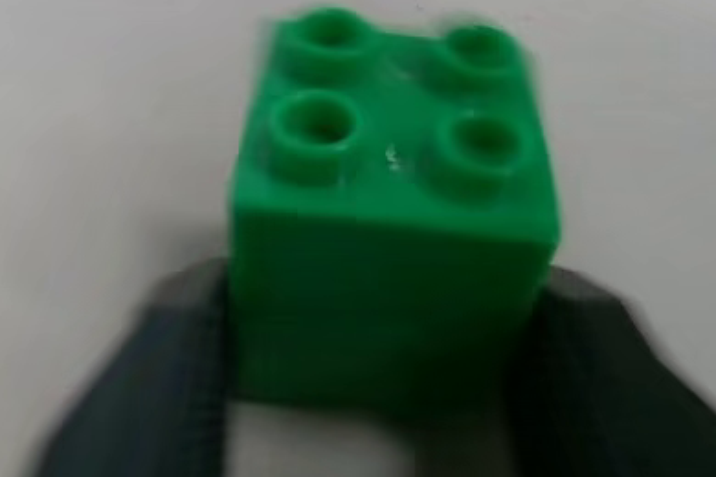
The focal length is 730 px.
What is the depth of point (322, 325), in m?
0.086
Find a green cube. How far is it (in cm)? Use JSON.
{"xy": [397, 206], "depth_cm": 7.5}
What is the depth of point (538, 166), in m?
0.079
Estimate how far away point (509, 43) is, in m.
0.089
